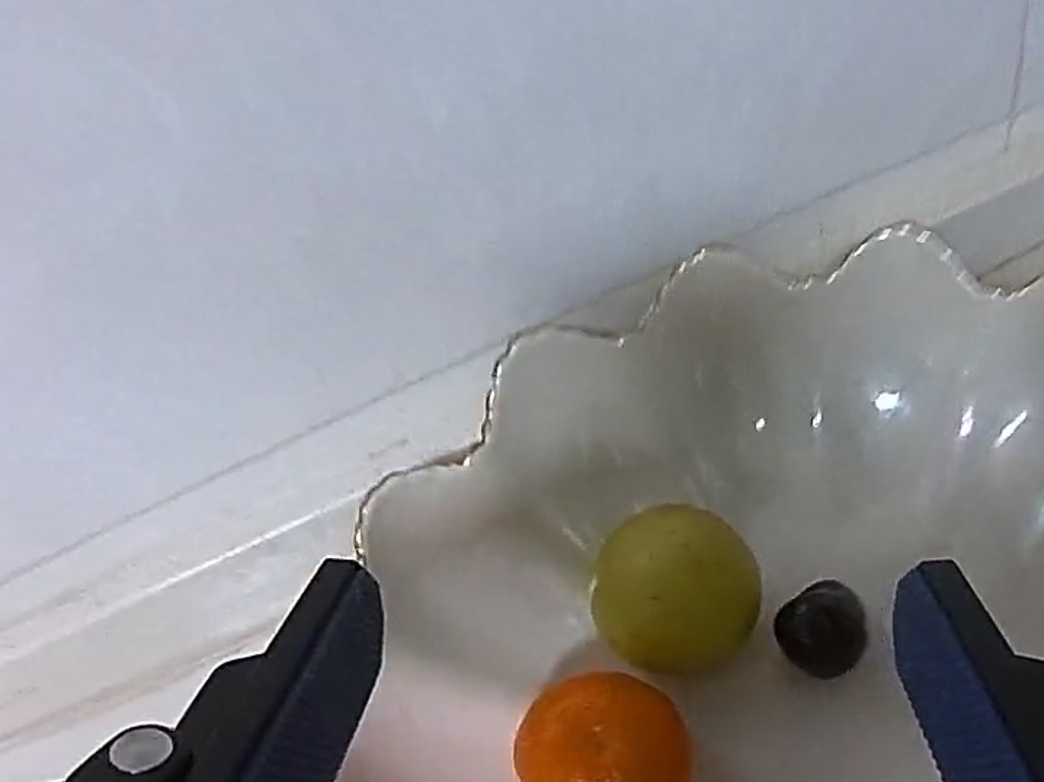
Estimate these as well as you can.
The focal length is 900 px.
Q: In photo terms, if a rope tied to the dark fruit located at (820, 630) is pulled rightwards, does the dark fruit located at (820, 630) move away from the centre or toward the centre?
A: away from the centre
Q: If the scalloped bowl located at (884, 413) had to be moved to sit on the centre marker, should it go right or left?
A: left
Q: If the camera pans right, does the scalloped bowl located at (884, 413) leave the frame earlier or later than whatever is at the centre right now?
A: later
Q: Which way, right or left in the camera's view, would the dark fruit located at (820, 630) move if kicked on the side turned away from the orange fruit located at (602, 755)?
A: left
